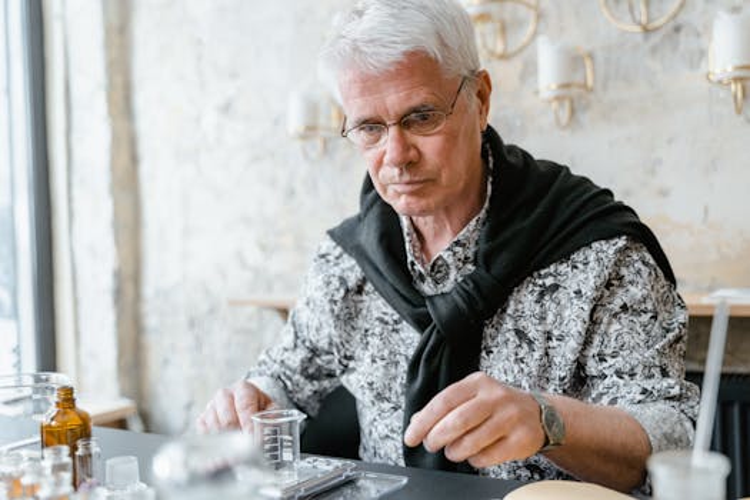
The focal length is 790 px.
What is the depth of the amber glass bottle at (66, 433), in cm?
102.5
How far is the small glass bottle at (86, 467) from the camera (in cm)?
96.8
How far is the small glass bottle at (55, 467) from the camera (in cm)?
80.9
